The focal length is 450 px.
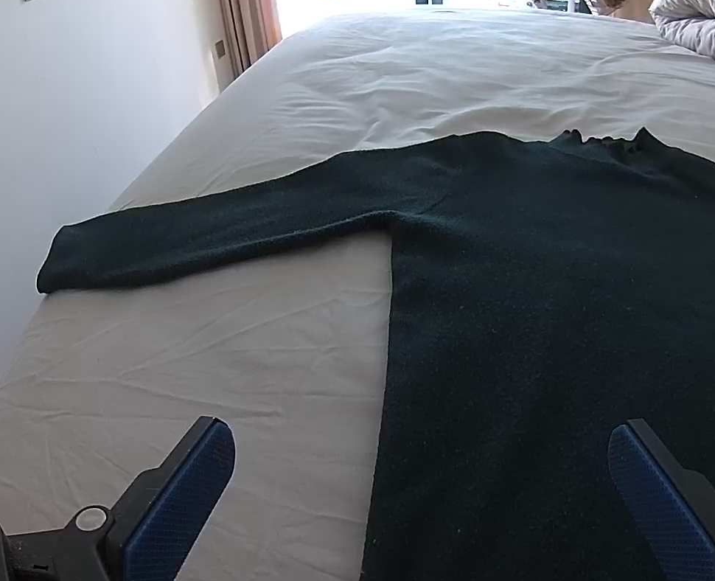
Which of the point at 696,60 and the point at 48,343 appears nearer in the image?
the point at 48,343

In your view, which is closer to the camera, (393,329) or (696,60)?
(393,329)

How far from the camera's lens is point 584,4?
1.699 metres

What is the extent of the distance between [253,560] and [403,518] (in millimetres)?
103

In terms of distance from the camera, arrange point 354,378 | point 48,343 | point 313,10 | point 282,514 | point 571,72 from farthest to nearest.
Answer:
point 313,10 > point 571,72 > point 48,343 > point 354,378 > point 282,514

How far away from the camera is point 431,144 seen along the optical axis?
1.779ft

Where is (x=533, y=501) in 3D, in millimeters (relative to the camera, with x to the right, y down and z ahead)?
(100, 126, 236)

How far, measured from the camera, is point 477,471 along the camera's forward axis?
0.255 m

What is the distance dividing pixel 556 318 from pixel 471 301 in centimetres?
6.9

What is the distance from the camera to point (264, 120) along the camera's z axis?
28.96 inches

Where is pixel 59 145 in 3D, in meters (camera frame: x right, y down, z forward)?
(-0.878, -0.405, 1.070)

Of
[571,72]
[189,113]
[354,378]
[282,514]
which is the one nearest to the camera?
[282,514]

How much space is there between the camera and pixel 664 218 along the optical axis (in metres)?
0.400

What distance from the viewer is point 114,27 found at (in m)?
1.207

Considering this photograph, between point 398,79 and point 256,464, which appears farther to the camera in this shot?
point 398,79

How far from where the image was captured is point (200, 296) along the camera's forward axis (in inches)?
17.00

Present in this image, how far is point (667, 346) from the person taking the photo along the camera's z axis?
0.293 meters

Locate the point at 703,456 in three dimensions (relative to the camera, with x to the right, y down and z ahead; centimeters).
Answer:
(23.2, 11.7, 23.2)

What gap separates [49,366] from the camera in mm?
379

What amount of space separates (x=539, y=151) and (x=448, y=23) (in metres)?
0.896

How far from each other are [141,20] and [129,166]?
0.562 metres

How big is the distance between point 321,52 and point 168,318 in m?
0.883

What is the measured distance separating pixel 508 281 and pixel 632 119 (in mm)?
486
